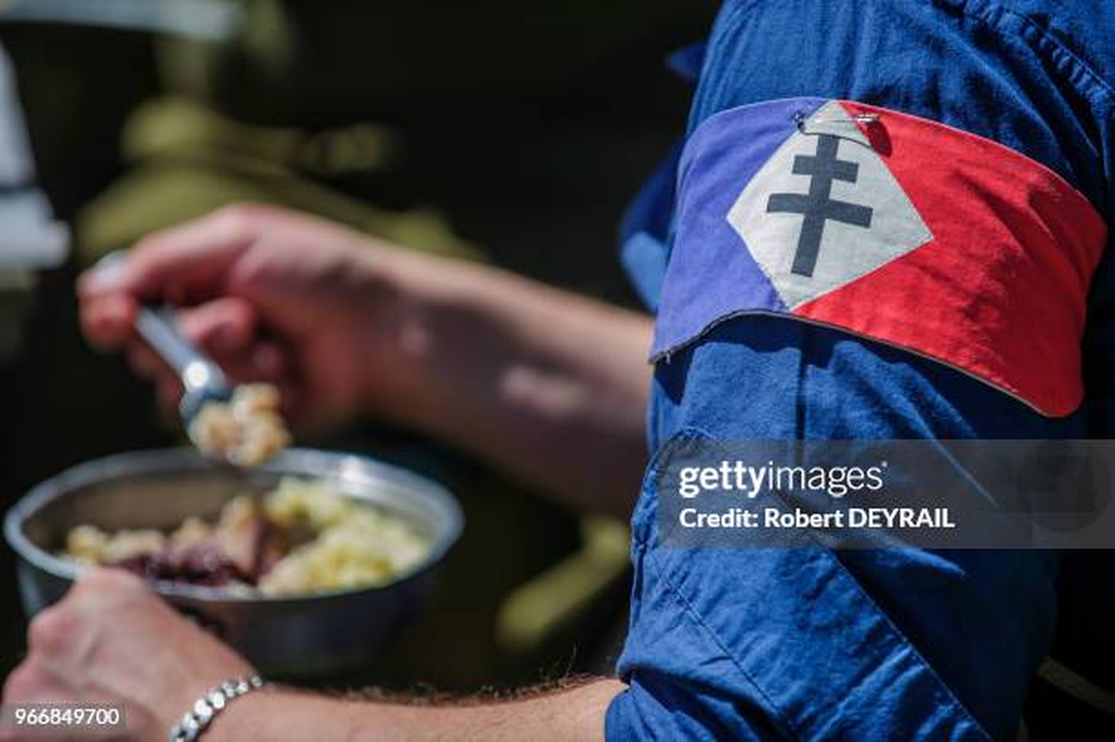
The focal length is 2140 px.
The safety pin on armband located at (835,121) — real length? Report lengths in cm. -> 2.5 centimetres
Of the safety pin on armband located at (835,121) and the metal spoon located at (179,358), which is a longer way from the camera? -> the metal spoon
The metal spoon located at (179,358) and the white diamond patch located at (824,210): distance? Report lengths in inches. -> 15.4 inches
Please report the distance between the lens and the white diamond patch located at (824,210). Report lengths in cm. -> 61.8 centimetres
